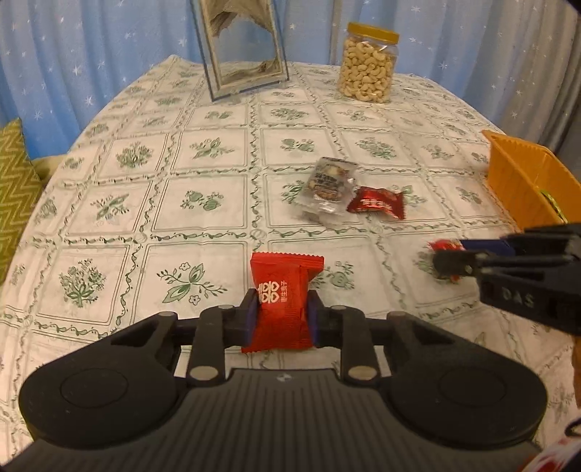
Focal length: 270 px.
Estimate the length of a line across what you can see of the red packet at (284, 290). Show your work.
True span ≈ 5.6 cm
Edge pixels: (279, 348), (288, 253)
Apparent span = √((288 - 279)² + (348 - 253)²) = 95 px
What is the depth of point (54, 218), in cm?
21.7
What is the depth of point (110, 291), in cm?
17.4
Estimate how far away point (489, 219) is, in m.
0.247
